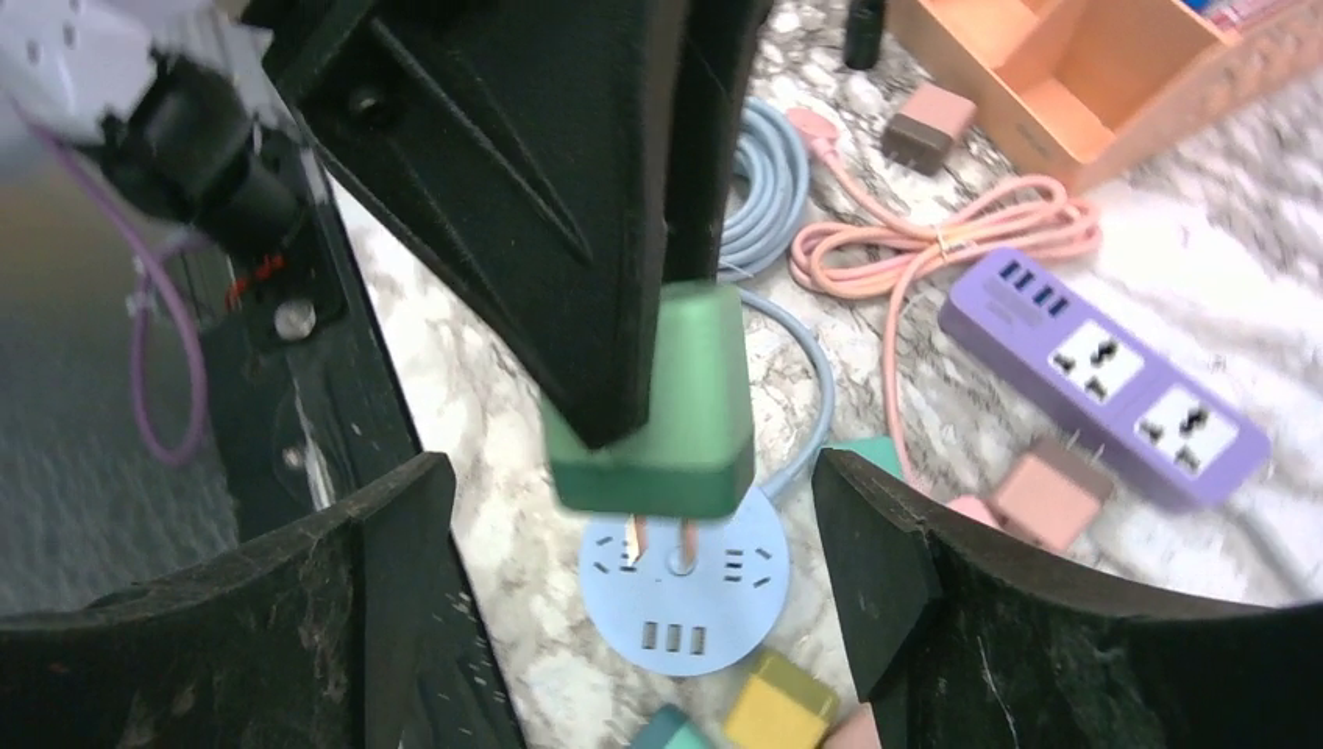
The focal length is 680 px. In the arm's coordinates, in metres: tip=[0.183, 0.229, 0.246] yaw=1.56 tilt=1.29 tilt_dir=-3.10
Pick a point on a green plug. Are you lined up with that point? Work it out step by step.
Green plug: at (673, 472)
Spot straight below the gripper: (635, 462)
Gap right in the picture ≈ 0.011 m
Gap up in the picture ≈ -0.007 m
Picture right, in the arm's axes = (cos(yaw), sin(yaw)) = (cos(1.56), sin(1.56)) = (0.011, 1.000)
Picture up, in the arm's axes = (-sin(yaw), cos(yaw)) = (-1.000, 0.011)
Move = gap right × picture right + gap up × picture up = 0.011 × (0.011, 1.000) + (-0.007) × (-1.000, 0.011) = (0.007, 0.011) m
Target = tip + move = (0.183, 0.229) + (0.007, 0.011) = (0.190, 0.240) m
Length of the move = √(0.007² + 0.011²) = 0.013 m
Lined up (within 0.02 m)? 0.013 < 0.02, so yes
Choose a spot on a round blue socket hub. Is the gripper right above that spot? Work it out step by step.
Round blue socket hub: at (682, 620)
Spot straight below the gripper: (635, 462)
Gap right in the picture ≈ -0.023 m, ignoring height (the point only appears right of the landing spot because of the viewpoint)
Gap up in the picture ≈ -0.020 m
Picture right, in the arm's axes = (cos(yaw), sin(yaw)) = (cos(1.56), sin(1.56)) = (0.011, 1.000)
Picture up, in the arm's axes = (-sin(yaw), cos(yaw)) = (-1.000, 0.011)
Move = gap right × picture right + gap up × picture up = -0.023 × (0.011, 1.000) + (-0.020) × (-1.000, 0.011) = (0.020, -0.023) m
Target = tip + move = (0.183, 0.229) + (0.020, -0.023) = (0.203, 0.206) m
Length of the move = √(0.020² + (-0.023)²) = 0.030 m
Lined up (within 0.02 m)? 0.030 ≥ 0.02, so no
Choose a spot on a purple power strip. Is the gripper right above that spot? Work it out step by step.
Purple power strip: at (1183, 448)
Spot straight below the gripper: (635, 462)
Gap right in the picture ≈ 0.219 m
Gap up in the picture ≈ 0.049 m
Picture right, in the arm's axes = (cos(yaw), sin(yaw)) = (cos(1.56), sin(1.56)) = (0.011, 1.000)
Picture up, in the arm's axes = (-sin(yaw), cos(yaw)) = (-1.000, 0.011)
Move = gap right × picture right + gap up × picture up = 0.219 × (0.011, 1.000) + 0.049 × (-1.000, 0.011) = (-0.047, 0.220) m
Target = tip + move = (0.183, 0.229) + (-0.047, 0.220) = (0.136, 0.449) m
Length of the move = √((-0.047)² + 0.220²) = 0.225 m
Lined up (within 0.02 m)? 0.225 ≥ 0.02, so no
